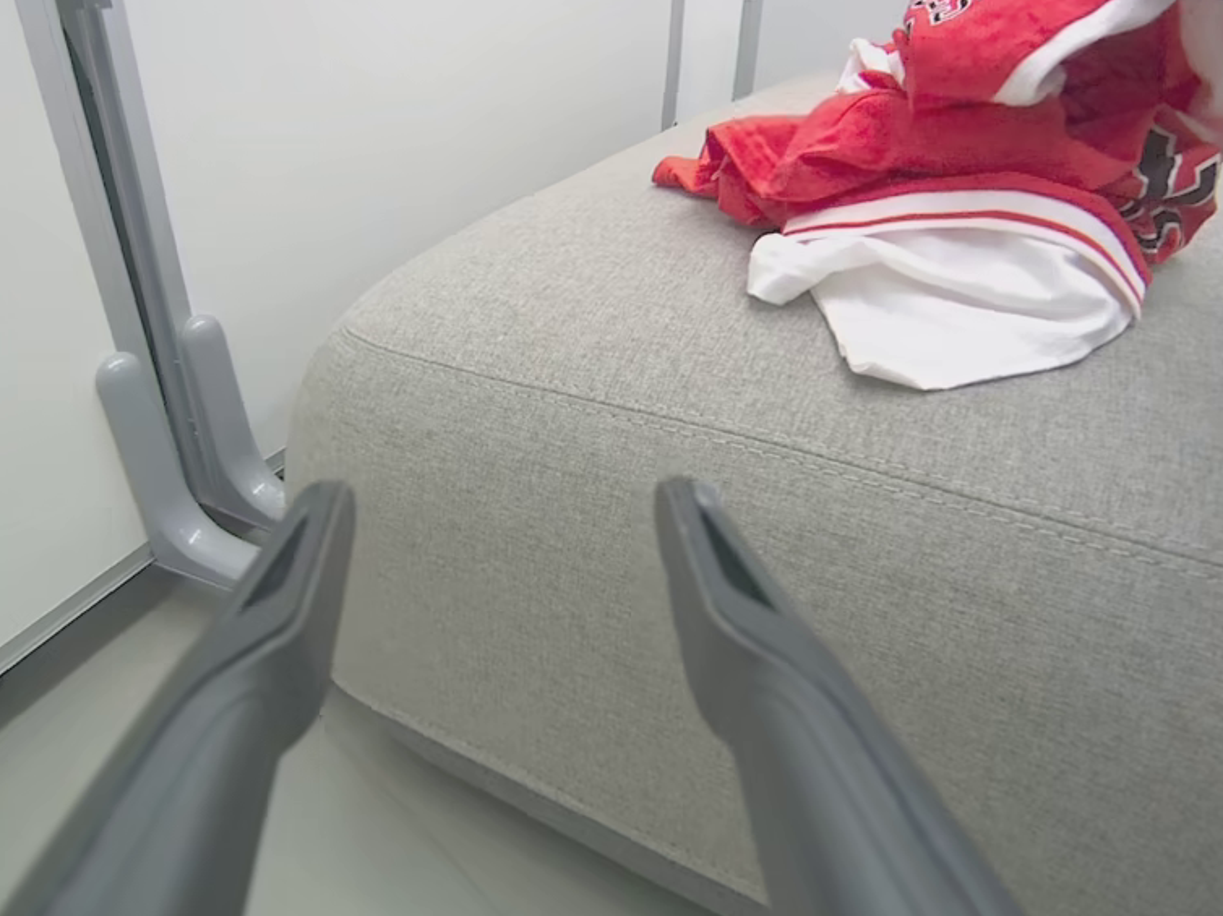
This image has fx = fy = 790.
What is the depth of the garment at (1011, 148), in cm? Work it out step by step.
True span ~ 13.9 cm
Edge pixels: (901, 26), (1144, 296)
Span in the image = sqrt((1144 - 901)**2 + (296 - 26)**2) = 363 px
Distance from the camera = focal length * true span / span in the image = 790 * 13.9 / 363 = 30.3 cm
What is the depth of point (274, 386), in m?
0.740
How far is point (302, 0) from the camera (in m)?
0.645
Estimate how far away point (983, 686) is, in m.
0.257
